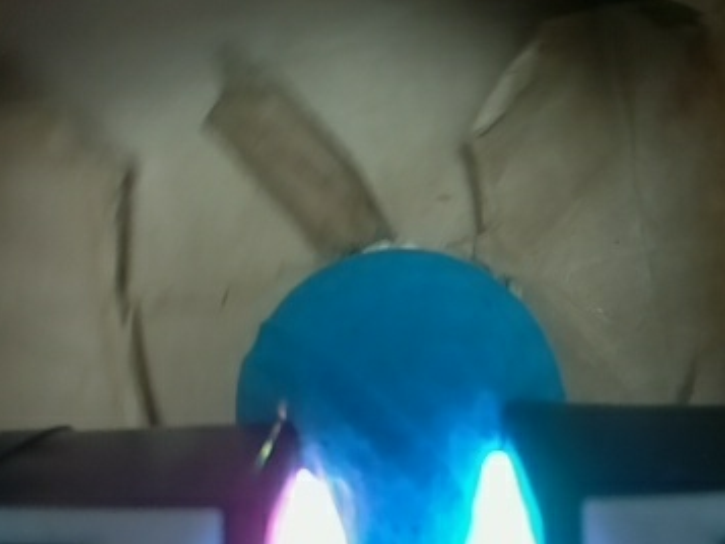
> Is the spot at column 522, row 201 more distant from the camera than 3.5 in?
yes
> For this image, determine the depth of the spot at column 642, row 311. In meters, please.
0.207 m
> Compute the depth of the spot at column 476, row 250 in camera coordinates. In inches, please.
7.6 in
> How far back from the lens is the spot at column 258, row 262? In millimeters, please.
186 mm
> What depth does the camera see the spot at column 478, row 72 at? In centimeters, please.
18.7 cm
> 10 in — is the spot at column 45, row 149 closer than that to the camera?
yes
